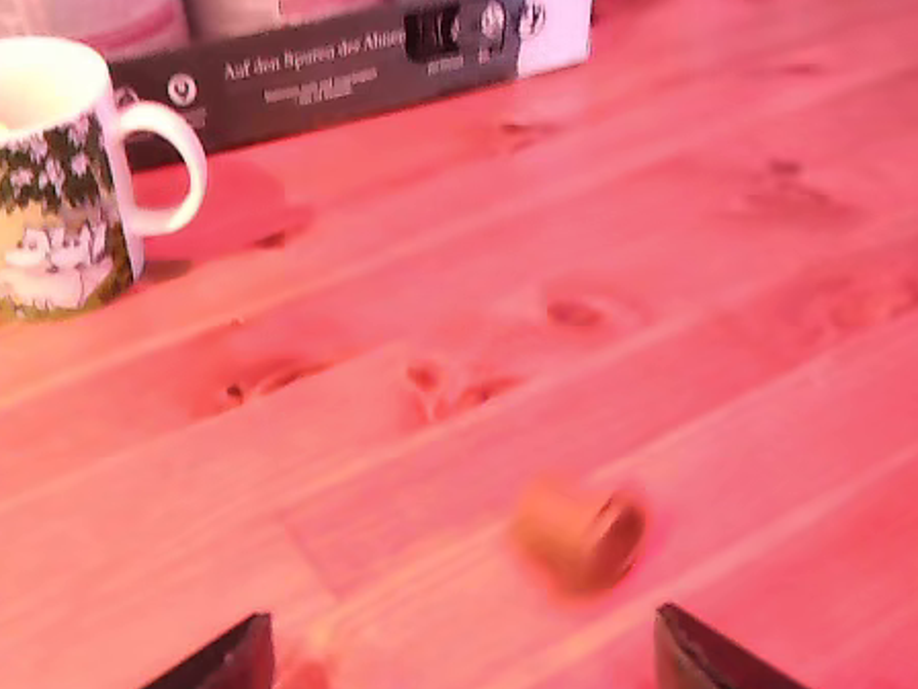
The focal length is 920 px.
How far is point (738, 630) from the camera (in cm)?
25.8
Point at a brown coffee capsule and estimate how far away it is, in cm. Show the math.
Location: (580, 532)
Endpoints: (513, 529), (638, 551)
Size in the image = √((638 - 513)² + (551 - 529)²) = 127 px
True size ≈ 3.8 cm
Distance = focal length · true size / size in the image = 920 · 3.8 / 127 = 27.5 cm
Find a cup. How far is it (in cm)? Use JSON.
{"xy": [17, 175], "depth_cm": 31.6}
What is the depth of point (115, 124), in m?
0.34
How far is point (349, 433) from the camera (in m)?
0.32
